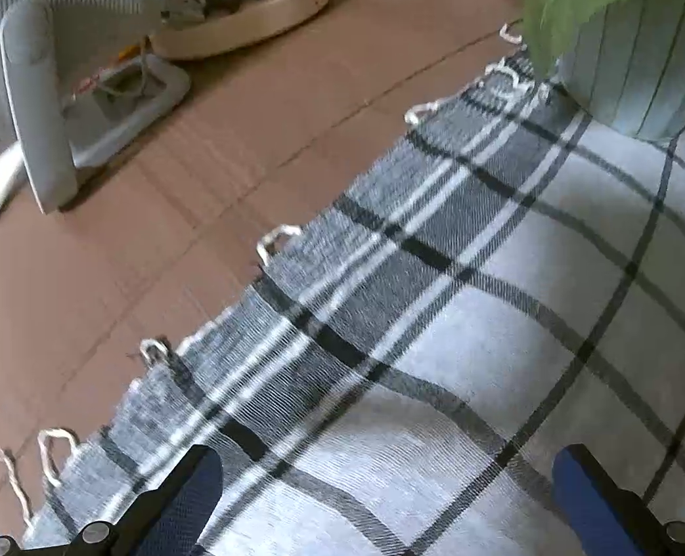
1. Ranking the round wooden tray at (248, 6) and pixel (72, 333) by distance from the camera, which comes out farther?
The round wooden tray at (248, 6)
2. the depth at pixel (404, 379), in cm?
14.6 cm
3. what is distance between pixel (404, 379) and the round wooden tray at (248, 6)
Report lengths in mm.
303 mm
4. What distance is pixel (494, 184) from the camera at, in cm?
18.3 cm
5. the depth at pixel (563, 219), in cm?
17.0 cm
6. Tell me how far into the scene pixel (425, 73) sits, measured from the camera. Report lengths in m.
0.239 m
